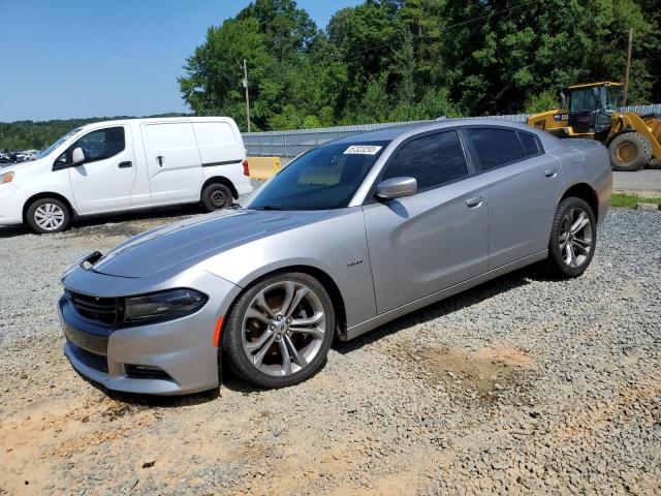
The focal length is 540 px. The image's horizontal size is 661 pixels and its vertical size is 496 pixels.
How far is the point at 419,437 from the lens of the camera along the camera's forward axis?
8.87 ft

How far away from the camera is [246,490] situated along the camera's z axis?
7.87 feet

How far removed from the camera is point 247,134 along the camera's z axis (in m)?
37.4

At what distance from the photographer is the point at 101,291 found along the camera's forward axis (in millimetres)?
3041

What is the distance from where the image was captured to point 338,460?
2.57 m

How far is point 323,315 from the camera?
3340 mm

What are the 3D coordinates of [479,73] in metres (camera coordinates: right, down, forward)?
(11.44, -13.34, 41.50)

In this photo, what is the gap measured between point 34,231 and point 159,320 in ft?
26.5

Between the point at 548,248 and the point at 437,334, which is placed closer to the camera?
the point at 437,334

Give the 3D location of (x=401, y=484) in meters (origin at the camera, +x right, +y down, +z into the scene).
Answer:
(0.31, 1.04, 2.38)

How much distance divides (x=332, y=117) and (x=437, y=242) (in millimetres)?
58615

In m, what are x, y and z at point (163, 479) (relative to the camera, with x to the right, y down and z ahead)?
(-0.77, 1.07, 2.50)

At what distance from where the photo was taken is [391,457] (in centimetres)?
256

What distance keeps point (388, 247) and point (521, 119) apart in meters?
20.6

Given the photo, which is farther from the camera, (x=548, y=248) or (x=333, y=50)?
(x=333, y=50)

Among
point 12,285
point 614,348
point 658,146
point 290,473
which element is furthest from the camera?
point 658,146

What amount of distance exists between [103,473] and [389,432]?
1.40 metres

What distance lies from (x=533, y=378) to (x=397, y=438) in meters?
1.03

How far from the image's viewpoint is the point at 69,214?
981 cm

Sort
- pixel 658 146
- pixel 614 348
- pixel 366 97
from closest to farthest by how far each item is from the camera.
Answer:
pixel 614 348 → pixel 658 146 → pixel 366 97

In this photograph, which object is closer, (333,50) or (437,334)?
(437,334)

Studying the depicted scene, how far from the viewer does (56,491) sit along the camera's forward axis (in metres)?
2.47

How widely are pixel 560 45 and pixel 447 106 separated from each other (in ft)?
37.4
